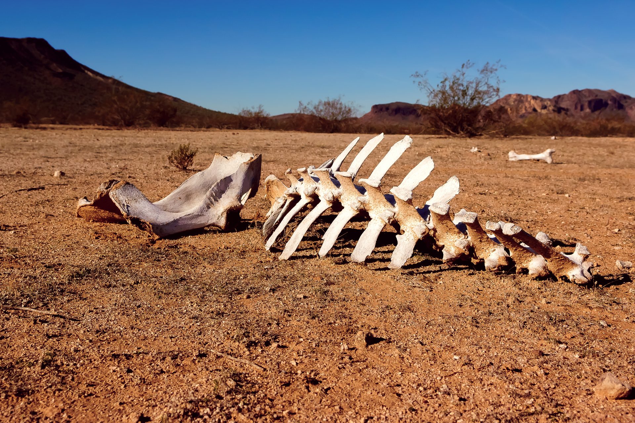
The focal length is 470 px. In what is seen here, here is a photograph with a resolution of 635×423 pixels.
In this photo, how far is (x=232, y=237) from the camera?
4469mm

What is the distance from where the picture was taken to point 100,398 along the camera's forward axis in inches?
76.9

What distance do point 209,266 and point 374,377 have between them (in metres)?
1.92

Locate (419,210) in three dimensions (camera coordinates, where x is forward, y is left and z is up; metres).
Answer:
(3.69, -0.80, 0.01)

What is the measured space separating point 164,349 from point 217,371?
1.23ft

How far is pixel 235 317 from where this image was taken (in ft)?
9.03

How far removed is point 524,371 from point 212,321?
5.37ft

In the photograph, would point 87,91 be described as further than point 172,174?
Yes

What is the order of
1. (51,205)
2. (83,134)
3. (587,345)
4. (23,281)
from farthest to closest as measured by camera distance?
1. (83,134)
2. (51,205)
3. (23,281)
4. (587,345)

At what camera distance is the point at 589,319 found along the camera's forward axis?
9.21 feet

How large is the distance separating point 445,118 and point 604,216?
1628 cm

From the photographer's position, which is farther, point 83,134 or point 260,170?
point 83,134

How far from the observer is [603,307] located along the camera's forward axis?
298cm

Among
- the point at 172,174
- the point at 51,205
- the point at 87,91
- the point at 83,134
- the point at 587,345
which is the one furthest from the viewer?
the point at 87,91

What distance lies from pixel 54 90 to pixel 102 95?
408 cm

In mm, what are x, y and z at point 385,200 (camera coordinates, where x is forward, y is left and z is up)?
(3504, -506, 80)

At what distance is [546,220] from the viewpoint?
549 cm

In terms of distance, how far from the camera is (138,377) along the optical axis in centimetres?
210

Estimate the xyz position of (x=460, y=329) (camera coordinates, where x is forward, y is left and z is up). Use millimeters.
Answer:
(2646, -806, -663)

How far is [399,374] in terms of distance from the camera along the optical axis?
2178 mm

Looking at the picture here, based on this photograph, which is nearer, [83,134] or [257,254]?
[257,254]

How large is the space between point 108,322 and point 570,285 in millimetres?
3035

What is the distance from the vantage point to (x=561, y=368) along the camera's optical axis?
222cm
